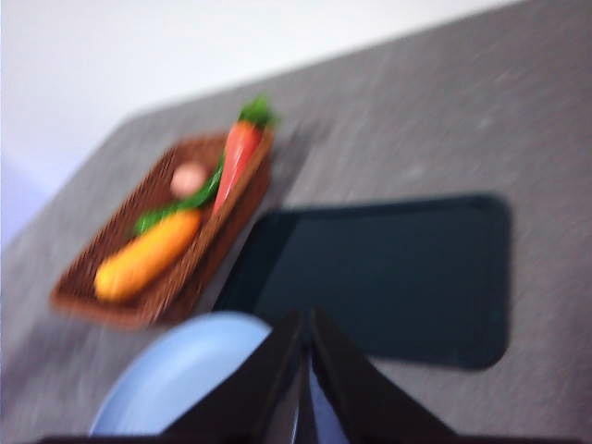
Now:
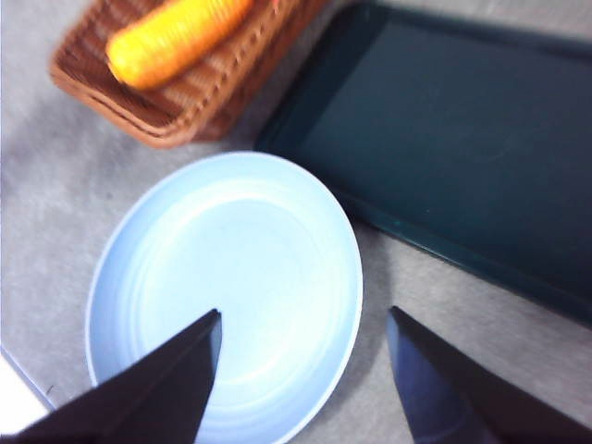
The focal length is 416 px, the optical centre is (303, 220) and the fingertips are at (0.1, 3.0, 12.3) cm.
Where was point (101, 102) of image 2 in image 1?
[89, 315]
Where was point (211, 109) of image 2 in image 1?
[170, 294]
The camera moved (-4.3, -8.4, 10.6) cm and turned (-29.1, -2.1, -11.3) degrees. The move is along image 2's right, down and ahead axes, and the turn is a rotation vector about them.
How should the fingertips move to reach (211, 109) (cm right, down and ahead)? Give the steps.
Same point in image 1: (170, 294)
Lens distortion: small
Corrected for the turn = (170, 294) rotated by (29.1, 2.1, 11.3) degrees = (189, 50)
Shift in y = 50 − 109 = -59 px
Pixels from centre = 50 − 220 = -170 px
Depth = (focal length × move down − pixels from centre × move ahead) ÷ shift = (416 × (-8.4) − (-170) × 10.6) ÷ (-59) = (-3494.4 − (-1802)) ÷ (-59) = -1692.4 ÷ (-59) = 28.7 cm
Right of the camera = (x − centre x) × depth ÷ focal length = (211 − 303) × 28.7 ÷ 416 = -6.3 cm
Down from the camera = (y − centre y) × depth ÷ focal length = (109 − 220) × 28.7 ÷ 416 = -7.7 cm
Offset = (right, down, depth) − fingertips = (-6.3, -7.7, 28.7) − (0.1, 3.0, 12.3) = (-6.4, -10.7, 16.4) cm
If I closed now, would that point be between the fingertips? no
